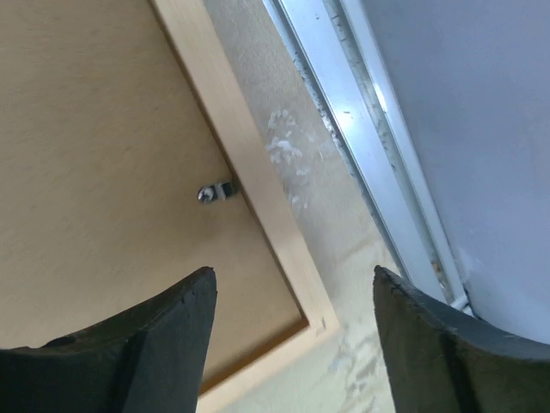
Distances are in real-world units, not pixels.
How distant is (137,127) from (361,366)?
202 millimetres

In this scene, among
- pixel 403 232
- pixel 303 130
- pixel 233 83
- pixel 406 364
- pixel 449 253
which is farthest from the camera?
pixel 449 253

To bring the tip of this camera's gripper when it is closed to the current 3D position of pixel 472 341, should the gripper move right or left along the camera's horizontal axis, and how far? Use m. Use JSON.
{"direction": "right", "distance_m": 0.032}

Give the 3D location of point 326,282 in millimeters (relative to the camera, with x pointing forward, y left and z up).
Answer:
(209, -29, -43)

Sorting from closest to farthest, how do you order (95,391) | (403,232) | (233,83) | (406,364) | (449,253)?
(95,391) < (406,364) < (233,83) < (403,232) < (449,253)

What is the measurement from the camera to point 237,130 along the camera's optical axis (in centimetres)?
15.5

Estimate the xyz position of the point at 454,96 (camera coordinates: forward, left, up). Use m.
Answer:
(0.193, -0.096, 0.059)

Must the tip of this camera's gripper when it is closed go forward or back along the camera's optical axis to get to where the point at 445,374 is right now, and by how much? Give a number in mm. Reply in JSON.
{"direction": "back", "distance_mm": 72}

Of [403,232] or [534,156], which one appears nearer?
[534,156]

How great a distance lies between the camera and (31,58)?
5.05 inches

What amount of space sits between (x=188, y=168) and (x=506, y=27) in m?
0.14

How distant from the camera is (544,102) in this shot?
0.15 m

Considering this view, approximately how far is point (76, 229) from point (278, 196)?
0.08 metres

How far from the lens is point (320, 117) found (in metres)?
0.19

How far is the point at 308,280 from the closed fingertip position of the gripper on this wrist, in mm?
47

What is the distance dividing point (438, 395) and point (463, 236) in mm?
203

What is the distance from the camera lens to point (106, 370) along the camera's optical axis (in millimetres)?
67

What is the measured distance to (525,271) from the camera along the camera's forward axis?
238 millimetres

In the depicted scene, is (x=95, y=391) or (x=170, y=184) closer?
(x=95, y=391)

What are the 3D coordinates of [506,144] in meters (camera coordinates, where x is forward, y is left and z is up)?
(0.185, -0.120, 0.032)

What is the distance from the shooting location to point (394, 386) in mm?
116

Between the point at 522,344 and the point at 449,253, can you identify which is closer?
the point at 522,344

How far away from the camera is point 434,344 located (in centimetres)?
8.2

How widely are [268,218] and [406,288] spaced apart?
7.5 centimetres

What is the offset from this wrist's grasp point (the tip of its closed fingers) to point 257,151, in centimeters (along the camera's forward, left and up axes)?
(1.3, 1.5, 5.2)

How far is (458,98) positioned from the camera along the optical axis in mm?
192

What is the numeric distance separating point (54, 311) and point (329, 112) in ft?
0.49
